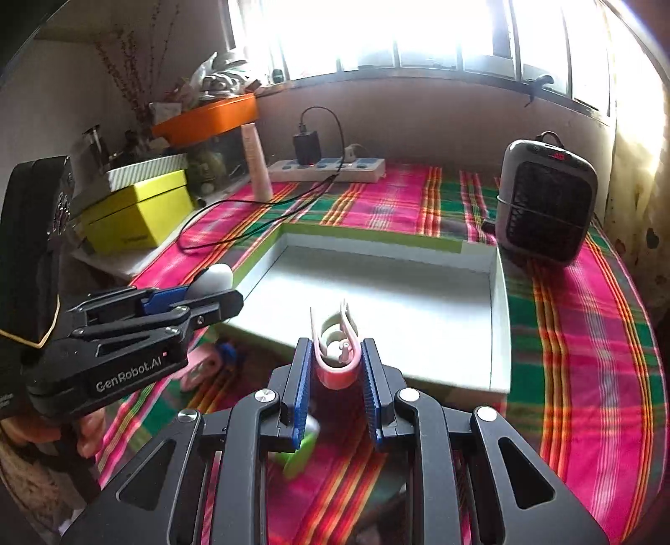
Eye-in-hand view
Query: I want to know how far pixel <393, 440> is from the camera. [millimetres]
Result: Roughly 62 millimetres.
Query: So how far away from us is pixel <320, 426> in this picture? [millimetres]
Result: Roughly 157 millimetres from the viewpoint.
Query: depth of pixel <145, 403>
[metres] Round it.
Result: The depth is 0.18 metres.
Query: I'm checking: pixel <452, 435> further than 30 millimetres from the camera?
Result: yes
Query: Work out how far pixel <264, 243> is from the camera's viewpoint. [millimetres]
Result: 273 millimetres from the camera.
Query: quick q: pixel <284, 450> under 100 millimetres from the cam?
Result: yes
